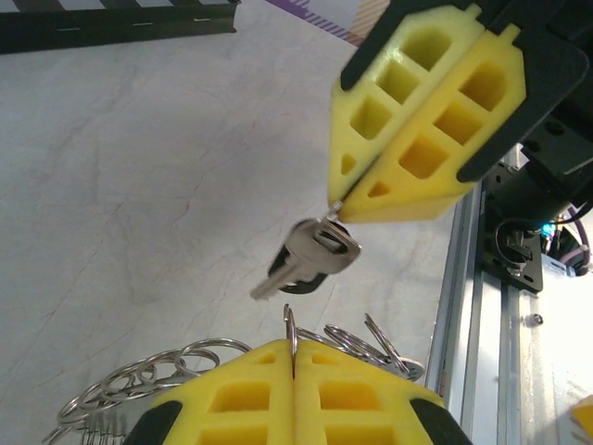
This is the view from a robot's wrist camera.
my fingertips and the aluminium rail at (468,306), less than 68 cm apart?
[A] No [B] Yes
[B] Yes
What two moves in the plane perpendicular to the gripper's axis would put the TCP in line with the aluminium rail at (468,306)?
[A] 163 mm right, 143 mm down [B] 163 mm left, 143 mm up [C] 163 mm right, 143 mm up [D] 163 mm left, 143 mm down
[A] 163 mm right, 143 mm down
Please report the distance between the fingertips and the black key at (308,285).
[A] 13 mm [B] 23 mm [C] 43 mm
[C] 43 mm
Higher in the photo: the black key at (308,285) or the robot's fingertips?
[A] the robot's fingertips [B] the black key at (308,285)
[B] the black key at (308,285)
